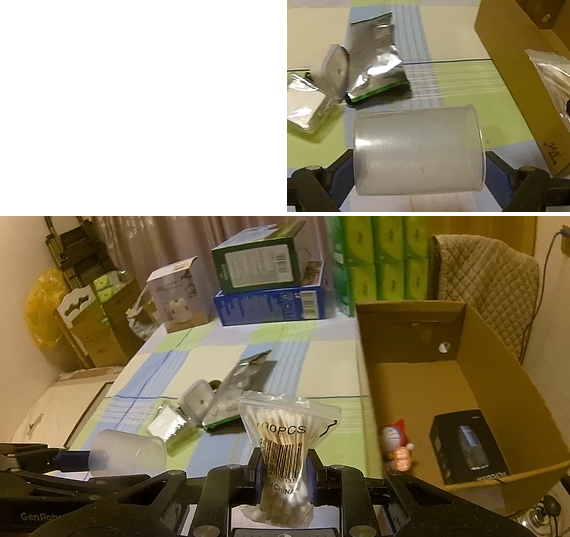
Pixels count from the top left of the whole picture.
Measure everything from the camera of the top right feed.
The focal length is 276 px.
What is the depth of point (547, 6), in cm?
53.4
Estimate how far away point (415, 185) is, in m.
0.137
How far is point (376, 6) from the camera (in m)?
0.553
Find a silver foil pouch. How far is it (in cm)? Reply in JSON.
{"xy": [373, 55], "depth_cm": 38.3}
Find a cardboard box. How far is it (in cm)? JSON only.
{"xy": [518, 40], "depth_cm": 39.3}
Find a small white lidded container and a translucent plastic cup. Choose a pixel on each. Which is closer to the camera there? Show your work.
Small white lidded container: pixel (335, 70), depth ≈ 36.9 cm
Translucent plastic cup: pixel (418, 149), depth ≈ 14.1 cm
Compare the depths: 14.1 < 36.9
Closer: translucent plastic cup
